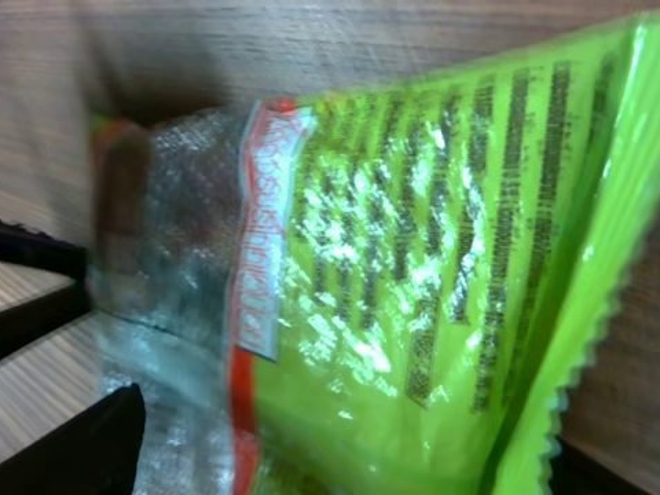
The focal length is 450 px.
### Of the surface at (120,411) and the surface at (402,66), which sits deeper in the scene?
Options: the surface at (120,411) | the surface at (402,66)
the surface at (402,66)

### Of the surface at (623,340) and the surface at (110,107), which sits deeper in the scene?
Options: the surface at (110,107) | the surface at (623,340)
the surface at (110,107)

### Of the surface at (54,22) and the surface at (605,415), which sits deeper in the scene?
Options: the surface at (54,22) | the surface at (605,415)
the surface at (54,22)

